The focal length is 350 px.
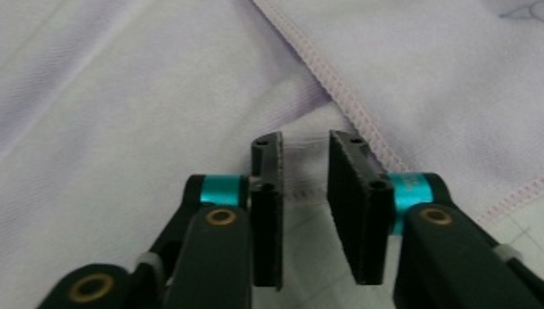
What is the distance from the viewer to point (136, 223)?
0.110 m

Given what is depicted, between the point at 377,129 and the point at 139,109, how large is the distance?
0.292 ft

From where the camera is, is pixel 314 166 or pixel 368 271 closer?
pixel 368 271

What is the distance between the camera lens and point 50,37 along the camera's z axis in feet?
0.477

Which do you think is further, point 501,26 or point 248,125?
point 501,26

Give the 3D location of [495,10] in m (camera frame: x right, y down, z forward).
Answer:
(0.094, -0.061, 0.144)

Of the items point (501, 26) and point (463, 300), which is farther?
point (501, 26)

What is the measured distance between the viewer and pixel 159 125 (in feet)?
0.436

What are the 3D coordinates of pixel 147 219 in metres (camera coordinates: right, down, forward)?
(-0.040, 0.021, 0.111)

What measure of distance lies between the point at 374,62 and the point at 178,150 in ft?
0.272

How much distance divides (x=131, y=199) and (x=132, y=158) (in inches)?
0.61

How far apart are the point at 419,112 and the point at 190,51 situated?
94mm

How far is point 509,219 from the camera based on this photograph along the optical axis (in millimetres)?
102

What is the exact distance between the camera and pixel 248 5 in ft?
0.506

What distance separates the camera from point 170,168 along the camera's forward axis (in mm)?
127

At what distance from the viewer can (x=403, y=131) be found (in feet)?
0.360

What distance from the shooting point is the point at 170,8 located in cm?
15.0

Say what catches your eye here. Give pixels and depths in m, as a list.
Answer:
- stitched hem (331, 78): 0.117 m
